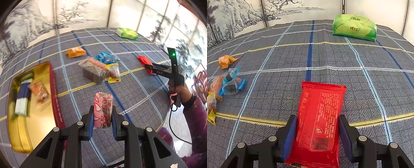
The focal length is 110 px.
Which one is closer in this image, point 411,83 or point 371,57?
point 411,83

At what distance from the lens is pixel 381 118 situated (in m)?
0.116

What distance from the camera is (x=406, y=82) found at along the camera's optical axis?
15.3 centimetres

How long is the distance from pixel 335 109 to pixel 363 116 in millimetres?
41

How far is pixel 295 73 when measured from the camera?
194 mm

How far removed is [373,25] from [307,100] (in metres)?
0.306

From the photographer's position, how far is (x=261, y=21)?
593mm

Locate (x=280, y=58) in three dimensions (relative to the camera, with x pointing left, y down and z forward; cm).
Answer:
(6.8, -5.8, 23.8)

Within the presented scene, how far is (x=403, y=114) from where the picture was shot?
11.1 cm

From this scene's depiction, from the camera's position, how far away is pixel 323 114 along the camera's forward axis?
0.114 m

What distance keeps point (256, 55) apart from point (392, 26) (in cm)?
83.5

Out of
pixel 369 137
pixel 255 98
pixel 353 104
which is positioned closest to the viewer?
pixel 369 137

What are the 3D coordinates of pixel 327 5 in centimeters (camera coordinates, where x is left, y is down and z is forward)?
(-8.8, -46.1, 51.5)

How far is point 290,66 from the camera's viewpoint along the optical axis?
8.30 inches

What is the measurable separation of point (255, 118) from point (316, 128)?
91 mm

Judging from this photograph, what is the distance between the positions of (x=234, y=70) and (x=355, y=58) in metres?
0.257

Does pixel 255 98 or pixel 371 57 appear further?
pixel 371 57

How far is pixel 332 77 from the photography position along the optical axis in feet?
0.580

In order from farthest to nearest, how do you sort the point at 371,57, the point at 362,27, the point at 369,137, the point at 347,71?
1. the point at 362,27
2. the point at 371,57
3. the point at 347,71
4. the point at 369,137

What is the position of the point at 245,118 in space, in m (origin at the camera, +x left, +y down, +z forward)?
(0.097, 0.050, 0.135)

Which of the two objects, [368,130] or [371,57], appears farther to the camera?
[371,57]

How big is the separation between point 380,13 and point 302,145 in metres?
0.791

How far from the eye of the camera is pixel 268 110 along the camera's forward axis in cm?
14.4
